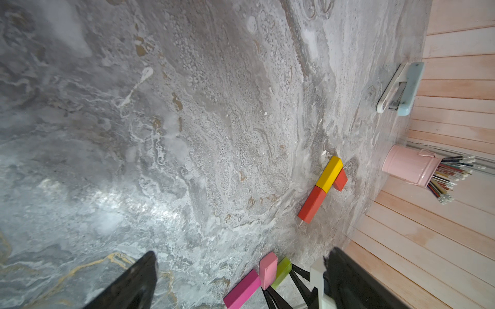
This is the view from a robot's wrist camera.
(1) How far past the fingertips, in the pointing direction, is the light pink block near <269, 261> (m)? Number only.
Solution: 0.117
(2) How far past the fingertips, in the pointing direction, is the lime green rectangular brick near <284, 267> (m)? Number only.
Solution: 0.140
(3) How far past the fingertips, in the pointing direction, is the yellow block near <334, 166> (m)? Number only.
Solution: 0.198
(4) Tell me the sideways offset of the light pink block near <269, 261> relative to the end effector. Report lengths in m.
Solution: 0.042 to the right
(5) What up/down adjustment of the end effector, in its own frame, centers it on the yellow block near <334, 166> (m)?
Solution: 0.059 down
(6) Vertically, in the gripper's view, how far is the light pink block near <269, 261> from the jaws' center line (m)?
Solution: 0.177 down
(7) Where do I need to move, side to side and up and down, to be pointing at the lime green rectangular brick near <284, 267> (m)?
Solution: 0.077 to the right / 0.228 down
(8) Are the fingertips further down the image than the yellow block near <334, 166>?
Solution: yes
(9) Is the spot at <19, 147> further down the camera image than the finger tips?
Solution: no
